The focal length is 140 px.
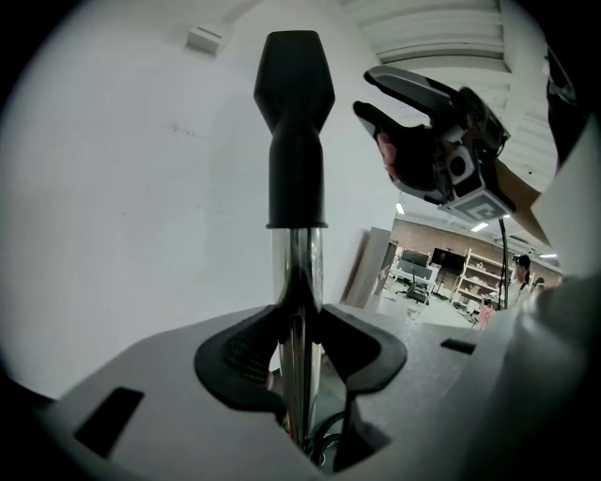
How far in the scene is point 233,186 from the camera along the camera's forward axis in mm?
313

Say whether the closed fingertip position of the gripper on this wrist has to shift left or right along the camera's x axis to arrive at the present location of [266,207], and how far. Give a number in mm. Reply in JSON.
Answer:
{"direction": "left", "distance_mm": 104}

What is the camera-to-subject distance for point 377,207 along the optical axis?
104.0cm

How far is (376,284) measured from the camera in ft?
4.490

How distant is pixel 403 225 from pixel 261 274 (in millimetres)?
7904

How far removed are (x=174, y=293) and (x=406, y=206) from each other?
23.676 ft

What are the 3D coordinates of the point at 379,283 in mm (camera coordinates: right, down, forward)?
(885, 481, 1420)

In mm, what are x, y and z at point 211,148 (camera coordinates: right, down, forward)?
(-197, -203, 253)

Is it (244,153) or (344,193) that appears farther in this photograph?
(344,193)

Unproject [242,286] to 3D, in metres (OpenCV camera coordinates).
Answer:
(-0.173, 0.139, 0.400)

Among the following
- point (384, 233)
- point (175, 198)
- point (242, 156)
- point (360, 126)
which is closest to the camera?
point (175, 198)

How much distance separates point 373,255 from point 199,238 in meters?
0.925

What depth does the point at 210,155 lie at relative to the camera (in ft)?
0.842

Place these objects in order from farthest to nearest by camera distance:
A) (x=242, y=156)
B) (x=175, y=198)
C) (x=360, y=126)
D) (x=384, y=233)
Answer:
(x=384, y=233)
(x=360, y=126)
(x=242, y=156)
(x=175, y=198)

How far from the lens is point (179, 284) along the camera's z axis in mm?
273

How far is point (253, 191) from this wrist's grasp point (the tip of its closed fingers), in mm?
329

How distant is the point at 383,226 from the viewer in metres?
1.341

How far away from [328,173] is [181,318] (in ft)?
2.265

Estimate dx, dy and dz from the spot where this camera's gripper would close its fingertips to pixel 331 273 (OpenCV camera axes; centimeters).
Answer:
(16.2, 13.4, 65.0)

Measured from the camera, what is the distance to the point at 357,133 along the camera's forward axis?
0.610 m

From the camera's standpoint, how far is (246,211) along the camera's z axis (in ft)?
1.159

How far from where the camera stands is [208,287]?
1.068 feet

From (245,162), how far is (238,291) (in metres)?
0.362

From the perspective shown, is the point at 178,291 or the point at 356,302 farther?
the point at 356,302

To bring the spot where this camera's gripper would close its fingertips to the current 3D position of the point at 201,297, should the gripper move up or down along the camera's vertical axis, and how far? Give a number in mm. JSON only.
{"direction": "down", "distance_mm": 99}

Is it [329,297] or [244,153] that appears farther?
[329,297]

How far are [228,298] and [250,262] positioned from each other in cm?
12.6
